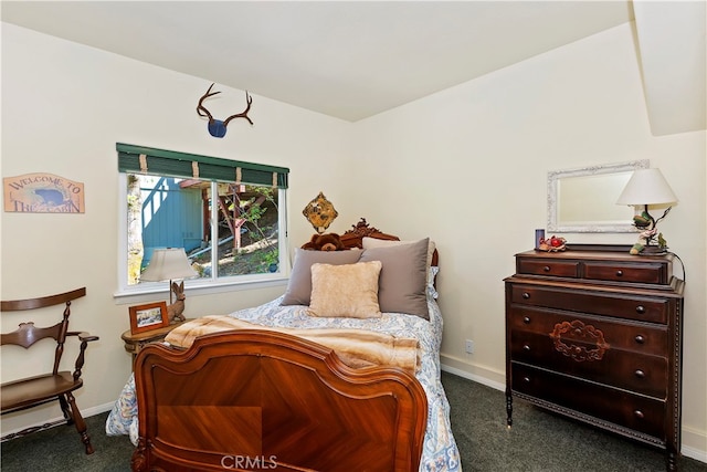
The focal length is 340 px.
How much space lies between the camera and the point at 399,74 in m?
2.90

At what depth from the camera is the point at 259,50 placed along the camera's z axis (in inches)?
98.8

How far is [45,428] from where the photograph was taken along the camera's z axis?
220 cm

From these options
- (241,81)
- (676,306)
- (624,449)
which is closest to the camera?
(676,306)

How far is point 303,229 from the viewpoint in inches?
146

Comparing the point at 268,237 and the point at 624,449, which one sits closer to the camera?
the point at 624,449

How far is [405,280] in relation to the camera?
2562 mm

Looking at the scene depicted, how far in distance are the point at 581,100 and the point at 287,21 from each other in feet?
6.79

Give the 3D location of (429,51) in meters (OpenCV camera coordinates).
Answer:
(0.56, -1.36, 2.52)

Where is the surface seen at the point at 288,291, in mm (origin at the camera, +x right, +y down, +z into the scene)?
(-516, 441, 2742)

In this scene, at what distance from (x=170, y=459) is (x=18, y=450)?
1328mm

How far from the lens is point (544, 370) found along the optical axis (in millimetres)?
2109

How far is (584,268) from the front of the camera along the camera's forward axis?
2.00m

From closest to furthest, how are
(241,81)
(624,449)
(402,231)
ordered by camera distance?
(624,449) → (241,81) → (402,231)

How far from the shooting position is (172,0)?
1.96 meters

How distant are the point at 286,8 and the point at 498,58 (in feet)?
5.32

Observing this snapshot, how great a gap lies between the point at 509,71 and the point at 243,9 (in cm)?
205

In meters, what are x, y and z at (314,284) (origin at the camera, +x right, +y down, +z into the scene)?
(-0.29, 0.37, 2.58)

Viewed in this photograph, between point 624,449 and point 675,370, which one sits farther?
point 624,449

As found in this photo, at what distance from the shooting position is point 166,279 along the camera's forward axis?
8.13 feet

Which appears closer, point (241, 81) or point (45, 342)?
point (45, 342)

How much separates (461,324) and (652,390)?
1.48 meters

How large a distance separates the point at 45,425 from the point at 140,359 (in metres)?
1.18
